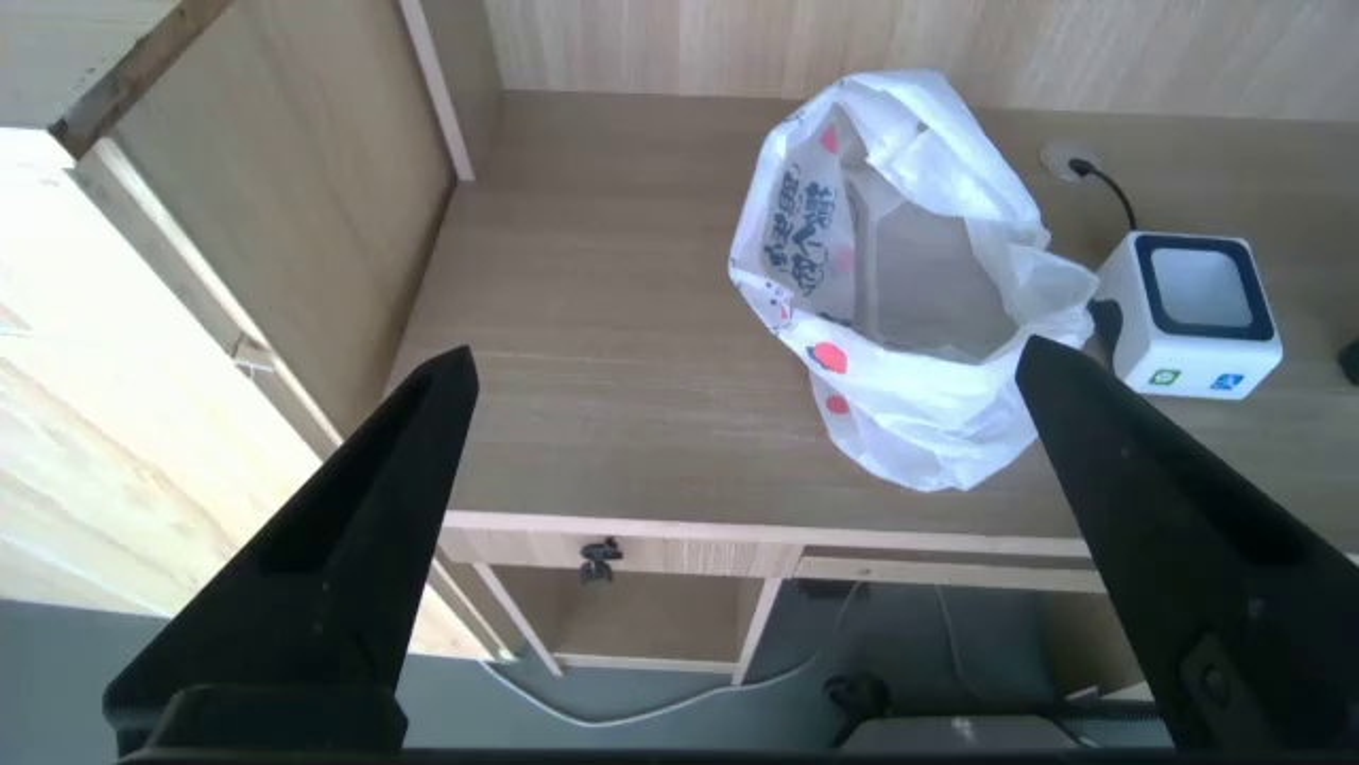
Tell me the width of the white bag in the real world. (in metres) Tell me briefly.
Probably around 0.272 m.
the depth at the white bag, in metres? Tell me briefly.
It's 0.588 m away.
